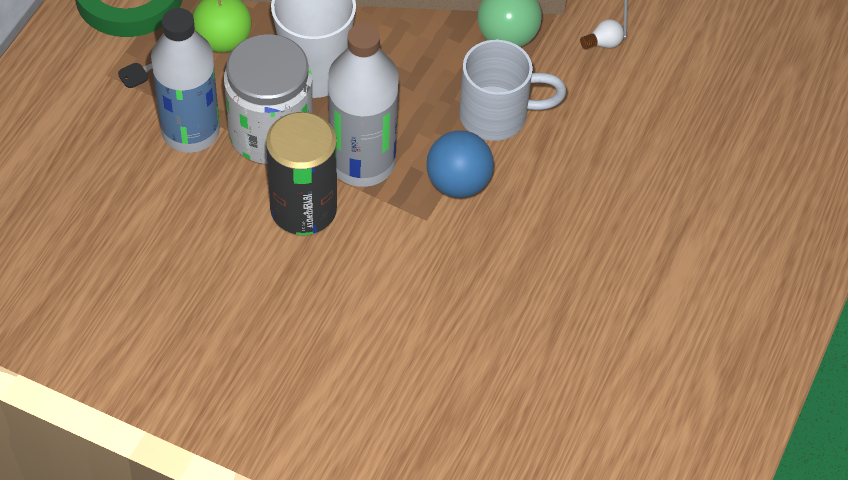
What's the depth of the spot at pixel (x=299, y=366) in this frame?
1.81 metres.
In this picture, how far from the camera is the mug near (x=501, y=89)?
1.99 metres.
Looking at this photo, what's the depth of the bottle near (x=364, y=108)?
1.81 metres.
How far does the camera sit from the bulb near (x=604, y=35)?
2.01 metres.
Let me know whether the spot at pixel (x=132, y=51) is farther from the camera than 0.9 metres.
Yes.
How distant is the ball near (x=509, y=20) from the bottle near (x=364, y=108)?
0.24 metres.
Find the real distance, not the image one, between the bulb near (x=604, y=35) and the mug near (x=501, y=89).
0.12 metres.
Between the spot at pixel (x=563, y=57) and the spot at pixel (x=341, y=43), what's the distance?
0.25 metres.
